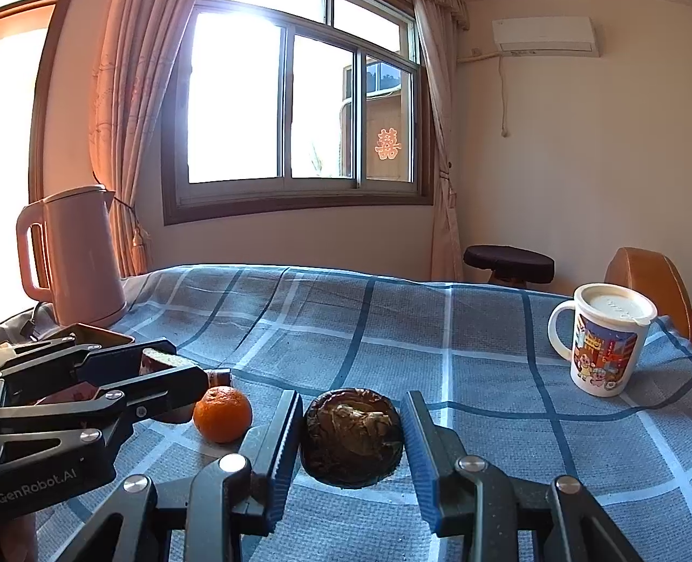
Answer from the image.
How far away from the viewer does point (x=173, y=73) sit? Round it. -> 99 centimeters, roughly.
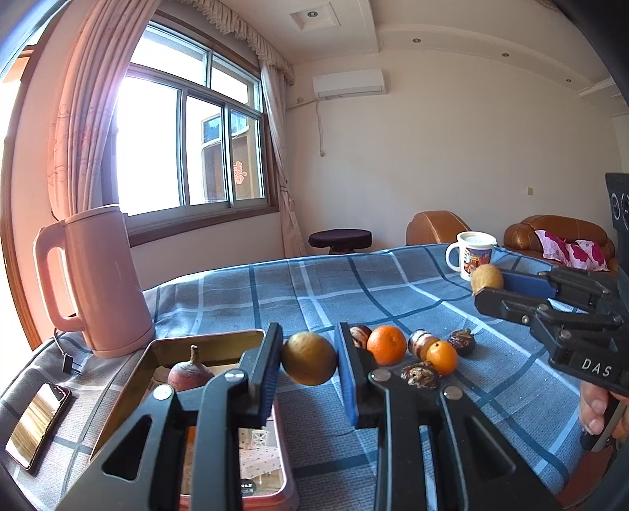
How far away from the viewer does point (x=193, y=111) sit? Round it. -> 132 centimeters, roughly.
